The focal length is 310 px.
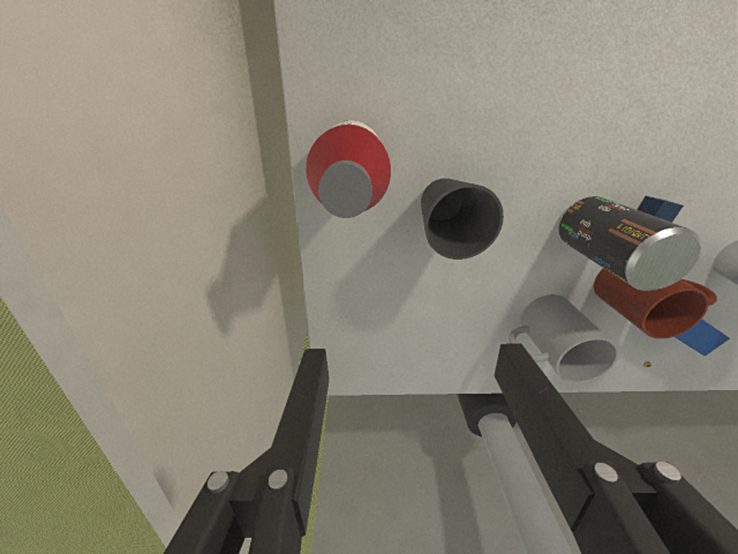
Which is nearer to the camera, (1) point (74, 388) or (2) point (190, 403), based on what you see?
(1) point (74, 388)

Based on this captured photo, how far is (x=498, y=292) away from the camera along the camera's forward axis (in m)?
0.443

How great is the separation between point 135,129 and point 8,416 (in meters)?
2.497

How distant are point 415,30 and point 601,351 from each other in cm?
43.5

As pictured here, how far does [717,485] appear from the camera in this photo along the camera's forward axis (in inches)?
26.56

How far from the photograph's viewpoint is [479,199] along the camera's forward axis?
1.077 feet

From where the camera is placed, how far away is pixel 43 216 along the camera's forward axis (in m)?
0.118

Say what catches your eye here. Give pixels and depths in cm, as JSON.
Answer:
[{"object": "cube", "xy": [660, 208], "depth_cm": 36.1}, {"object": "cup", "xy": [460, 217], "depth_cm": 37.0}, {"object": "bottle", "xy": [345, 177], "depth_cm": 16.8}, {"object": "mug", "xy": [563, 334], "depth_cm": 38.4}, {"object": "can", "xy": [630, 242], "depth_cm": 29.2}]

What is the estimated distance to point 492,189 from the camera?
1.221 feet

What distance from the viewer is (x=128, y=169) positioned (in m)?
0.162

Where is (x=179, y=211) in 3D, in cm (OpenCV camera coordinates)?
(-12.8, -4.4, 20.7)

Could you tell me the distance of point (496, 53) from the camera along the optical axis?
30.7 centimetres

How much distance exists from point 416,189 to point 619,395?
955 mm

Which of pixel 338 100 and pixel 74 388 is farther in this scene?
pixel 338 100

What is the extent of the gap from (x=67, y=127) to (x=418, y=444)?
0.816 m

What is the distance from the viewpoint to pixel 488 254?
0.413 meters

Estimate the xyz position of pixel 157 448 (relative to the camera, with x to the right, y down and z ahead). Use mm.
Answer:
(-127, 103, 185)

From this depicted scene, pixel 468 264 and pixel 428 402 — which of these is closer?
pixel 468 264
